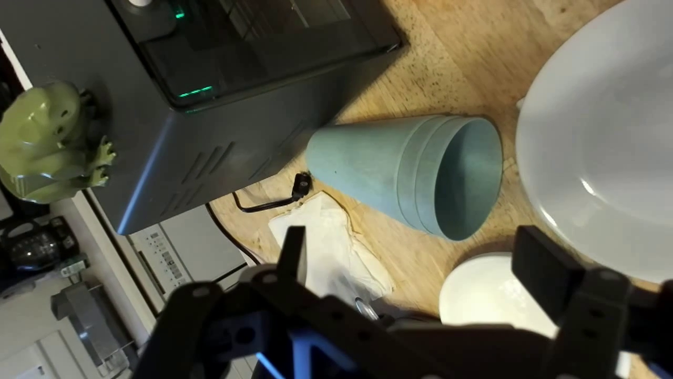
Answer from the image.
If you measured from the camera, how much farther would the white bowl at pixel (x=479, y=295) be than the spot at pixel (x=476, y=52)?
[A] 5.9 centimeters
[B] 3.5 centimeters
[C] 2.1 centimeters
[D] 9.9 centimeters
A
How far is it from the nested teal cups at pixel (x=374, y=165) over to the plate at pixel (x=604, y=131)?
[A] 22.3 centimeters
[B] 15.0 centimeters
B
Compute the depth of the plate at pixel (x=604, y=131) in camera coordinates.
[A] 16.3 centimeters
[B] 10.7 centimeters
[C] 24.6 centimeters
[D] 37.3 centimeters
C
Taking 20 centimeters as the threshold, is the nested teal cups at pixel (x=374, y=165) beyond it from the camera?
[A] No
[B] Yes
B
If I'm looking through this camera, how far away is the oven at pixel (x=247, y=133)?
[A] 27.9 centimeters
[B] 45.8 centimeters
A
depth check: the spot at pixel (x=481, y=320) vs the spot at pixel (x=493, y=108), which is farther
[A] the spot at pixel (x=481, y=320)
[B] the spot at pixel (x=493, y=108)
A
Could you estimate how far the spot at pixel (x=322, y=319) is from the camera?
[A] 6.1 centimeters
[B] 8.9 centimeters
B
